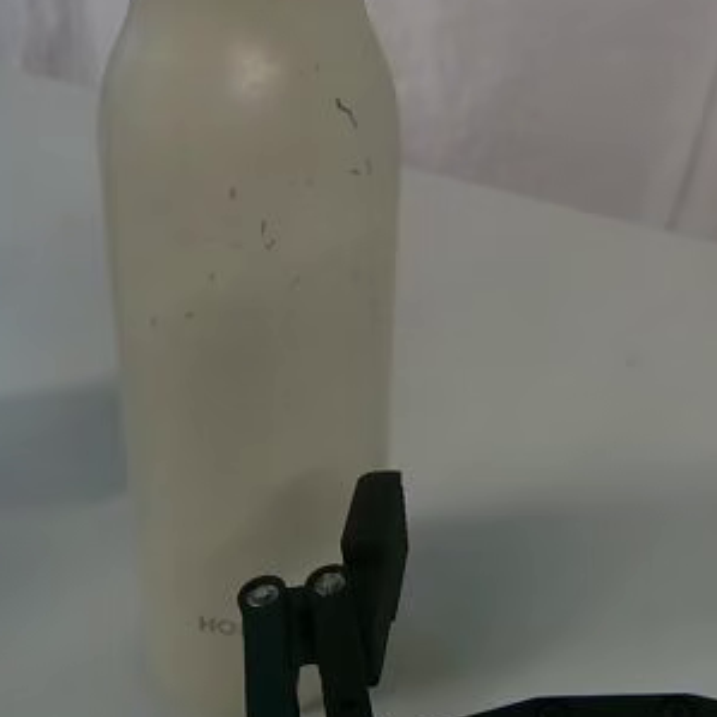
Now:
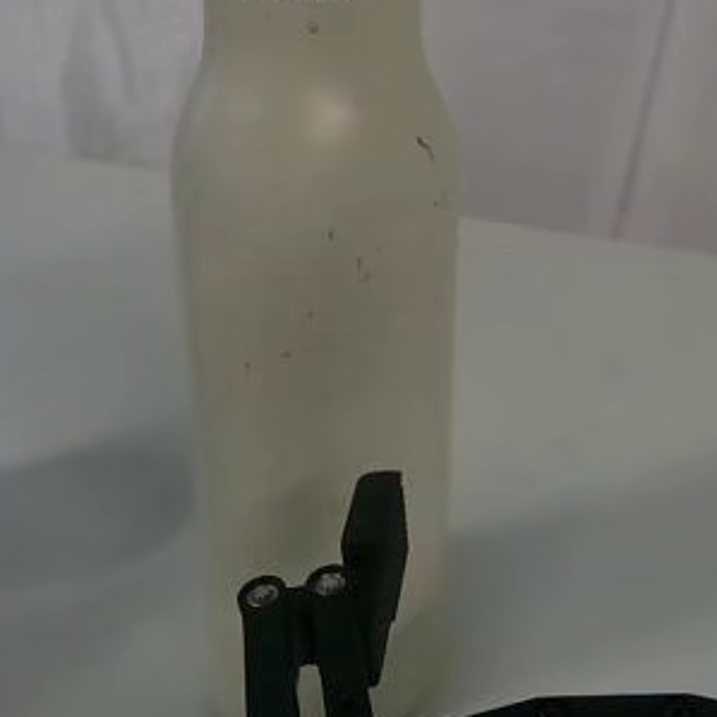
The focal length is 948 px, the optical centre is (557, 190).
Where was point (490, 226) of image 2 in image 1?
[539, 205]
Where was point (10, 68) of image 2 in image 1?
[105, 13]
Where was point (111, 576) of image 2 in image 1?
[80, 516]
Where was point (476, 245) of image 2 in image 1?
[520, 224]
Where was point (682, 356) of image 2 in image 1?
[707, 359]
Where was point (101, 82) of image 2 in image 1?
hidden
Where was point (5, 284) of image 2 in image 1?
[57, 219]
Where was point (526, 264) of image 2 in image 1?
[566, 248]
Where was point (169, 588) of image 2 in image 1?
[131, 535]
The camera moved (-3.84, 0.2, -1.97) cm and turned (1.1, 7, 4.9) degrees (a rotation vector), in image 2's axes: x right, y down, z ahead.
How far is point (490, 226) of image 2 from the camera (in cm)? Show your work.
Same point in image 1: (539, 205)
Lens distortion: small
Without the rotation = (539, 205) rotated by (-1.1, -7, -4.9) degrees = (425, 230)
Disparity in x = 425 - 490 = -65 px
Pixels from centre = 425 - 557 = -132 px
Depth = (focal length * move right - pixels from centre * move ahead) / disparity = (948 * (-3.84) - (-132) * (-1.97)) / (-65) = (-3640.32 - 260.04) / (-65) = -3900.36 / (-65) = 60.0 cm
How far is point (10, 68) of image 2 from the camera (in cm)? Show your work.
Same point in image 1: (105, 13)
Lens distortion: small
Without the rotation = (105, 13) rotated by (-1.1, -7, -4.9) degrees = (-59, 67)
Disparity in x = -59 - 10 = -69 px
Pixels from centre = -59 - 557 = -616 px
Depth = (focal length * move right - pixels from centre * move ahead) / disparity = (948 * (-3.84) - (-616) * (-1.97)) / (-69) = (-3640.32 - 1213.52) / (-69) = -4853.84 / (-69) = 70.3 cm
